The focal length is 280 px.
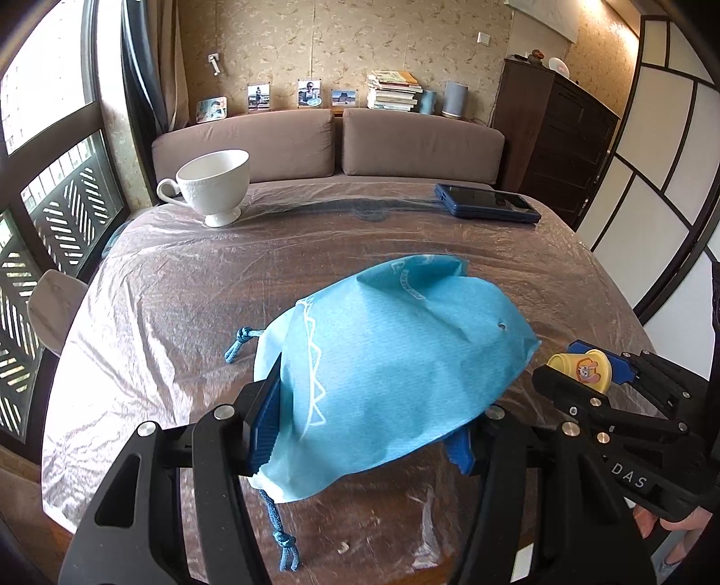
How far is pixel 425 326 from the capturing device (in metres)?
0.081

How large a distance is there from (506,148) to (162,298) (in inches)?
72.62

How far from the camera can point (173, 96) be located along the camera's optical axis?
0.848m

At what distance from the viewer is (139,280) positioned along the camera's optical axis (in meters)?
0.222

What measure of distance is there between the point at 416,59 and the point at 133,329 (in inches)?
68.81

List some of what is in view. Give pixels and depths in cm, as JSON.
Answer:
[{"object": "small yellow cup", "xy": [581, 369], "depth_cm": 12.2}, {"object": "white teacup", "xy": [216, 185], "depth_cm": 23.2}, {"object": "dark blue case", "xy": [486, 211], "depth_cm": 32.3}, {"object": "blue drawstring bag", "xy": [396, 360], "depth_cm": 7.7}, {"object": "plastic-covered table", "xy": [180, 288], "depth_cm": 21.9}]

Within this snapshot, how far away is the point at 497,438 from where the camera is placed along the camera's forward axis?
0.064m

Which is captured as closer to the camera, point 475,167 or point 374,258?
point 374,258

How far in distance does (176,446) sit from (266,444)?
1.15 inches

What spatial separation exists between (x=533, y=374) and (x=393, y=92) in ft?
4.990

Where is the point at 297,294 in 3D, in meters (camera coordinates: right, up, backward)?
(-0.049, 0.000, -0.224)

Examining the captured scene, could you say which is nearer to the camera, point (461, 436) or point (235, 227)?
point (461, 436)

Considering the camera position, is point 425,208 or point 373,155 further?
point 373,155

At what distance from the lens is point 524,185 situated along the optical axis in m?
1.344

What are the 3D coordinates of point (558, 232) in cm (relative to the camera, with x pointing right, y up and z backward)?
(31.2, 9.7, -34.2)

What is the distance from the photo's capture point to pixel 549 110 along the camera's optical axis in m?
0.975

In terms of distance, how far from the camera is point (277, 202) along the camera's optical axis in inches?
12.57

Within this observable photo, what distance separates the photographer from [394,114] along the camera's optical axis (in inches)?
44.68
